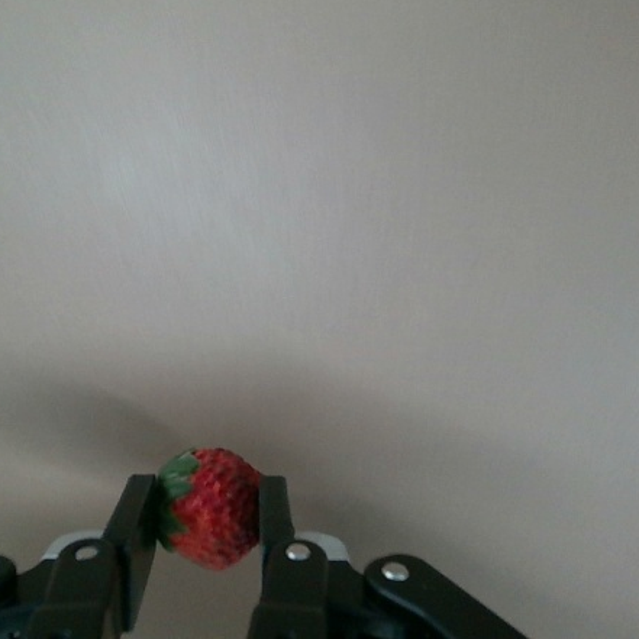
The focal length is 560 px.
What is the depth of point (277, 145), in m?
0.21
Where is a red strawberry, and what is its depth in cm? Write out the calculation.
Pixel: (209, 515)
Endpoints: (209, 449), (209, 567)
Apparent size = 567 - 449 = 118 px
Physical size ~ 3.1 cm
Depth = focal length * physical size / apparent size = 560 * 3.1 / 118 = 14.7 cm
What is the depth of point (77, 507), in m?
0.21
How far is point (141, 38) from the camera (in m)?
0.21
